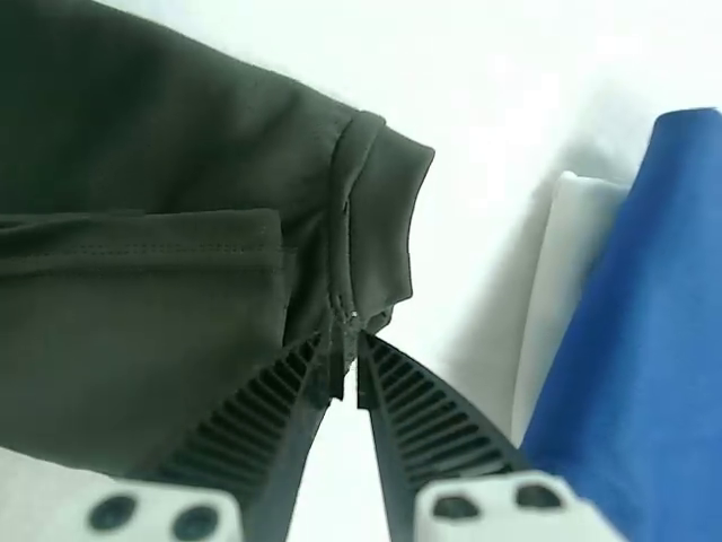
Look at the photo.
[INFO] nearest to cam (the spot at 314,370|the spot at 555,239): the spot at 314,370
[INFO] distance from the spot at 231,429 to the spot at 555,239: 12.3 centimeters
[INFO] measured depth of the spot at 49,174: 14.5 centimeters
